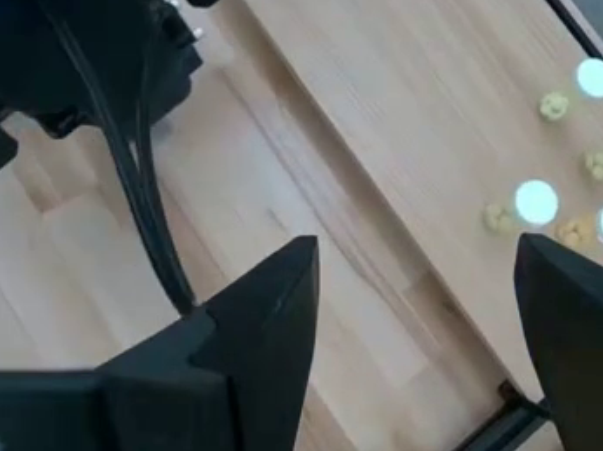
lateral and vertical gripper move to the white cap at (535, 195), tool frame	8.8 centimeters right / 7.8 centimeters down
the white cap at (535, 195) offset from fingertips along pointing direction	20.6 centimeters
